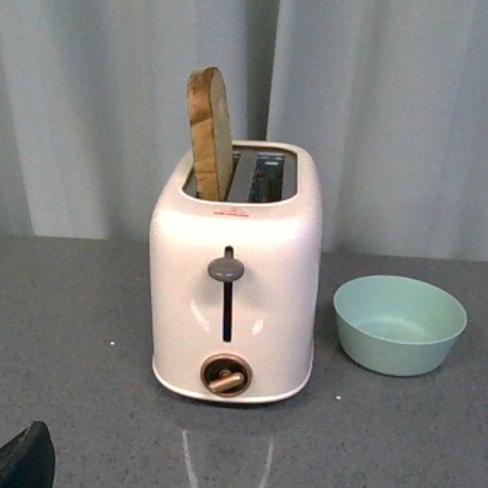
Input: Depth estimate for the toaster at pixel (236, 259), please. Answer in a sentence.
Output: The z-distance from the camera to the toaster at pixel (236, 259) is 391 millimetres.
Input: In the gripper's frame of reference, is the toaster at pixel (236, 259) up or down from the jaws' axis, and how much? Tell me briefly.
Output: It's 88 millimetres down.
